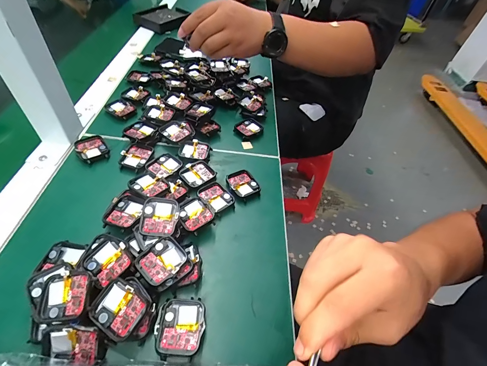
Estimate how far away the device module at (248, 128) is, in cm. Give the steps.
Edges: (234, 128), (263, 128)
Physical span ≈ 5.0 cm
Apparent span = 263 - 234 = 29 px
Focal length ≈ 250 px
Distance from the camera = focal length · physical span / apparent span = 250 · 5.0 / 29 = 43.1 cm
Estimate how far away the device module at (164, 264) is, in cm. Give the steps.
Edges: (143, 277), (181, 246)
Physical span ≈ 4.8 cm
Apparent span = √((181 - 143)² + (277 - 246)²) = 49 px
Distance from the camera = focal length · physical span / apparent span = 250 · 4.8 / 49 = 24.5 cm
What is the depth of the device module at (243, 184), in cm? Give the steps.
Edges: (230, 190), (256, 180)
Physical span ≈ 3.7 cm
Apparent span = √((256 - 230)² + (190 - 180)²) = 28 px
Distance from the camera = focal length · physical span / apparent span = 250 · 3.7 / 28 = 33.0 cm
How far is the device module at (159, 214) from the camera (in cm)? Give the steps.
Edges: (140, 217), (179, 217)
Physical span ≈ 4.2 cm
Apparent span = 179 - 140 = 39 px
Distance from the camera = focal length · physical span / apparent span = 250 · 4.2 / 39 = 26.9 cm
